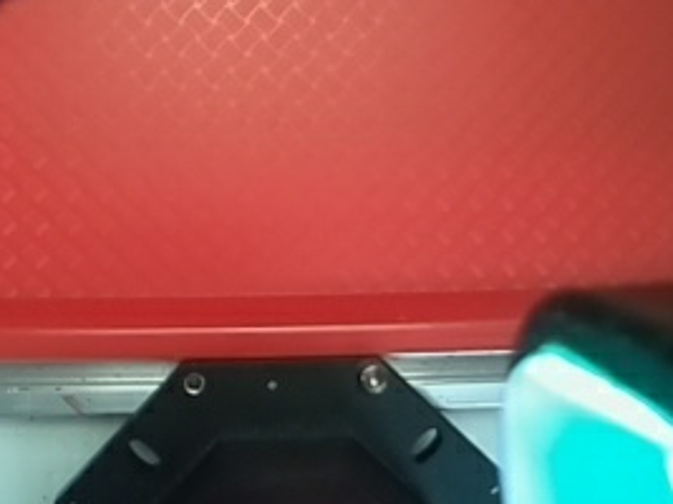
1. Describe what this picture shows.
A red surface with a faint woven-looking texture fills most of the view, with a black angular plate with holes and a metal strip below it and a blurry teal, white and black object at the lower right.
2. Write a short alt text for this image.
Textured red surface above a black plate
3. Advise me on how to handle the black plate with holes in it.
Check for fasteners before trying to move it.
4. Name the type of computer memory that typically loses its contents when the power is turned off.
RAM, or volatile memory
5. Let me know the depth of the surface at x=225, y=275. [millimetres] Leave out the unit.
289
